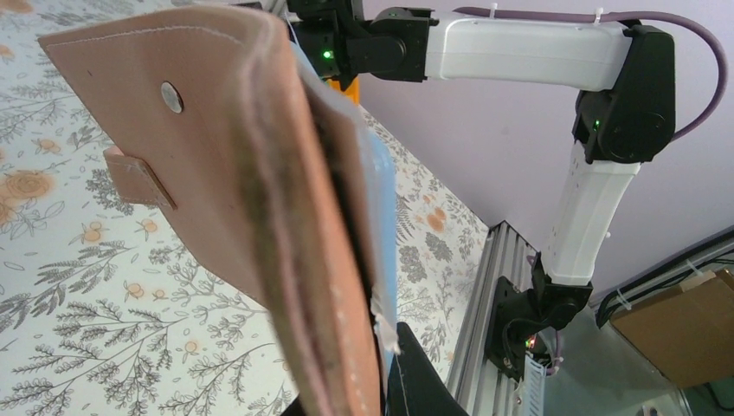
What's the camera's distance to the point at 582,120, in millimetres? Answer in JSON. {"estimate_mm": 418}
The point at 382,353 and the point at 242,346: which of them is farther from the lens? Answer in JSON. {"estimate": "point at 242,346"}
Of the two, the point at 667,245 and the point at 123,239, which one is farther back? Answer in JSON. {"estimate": "point at 667,245"}
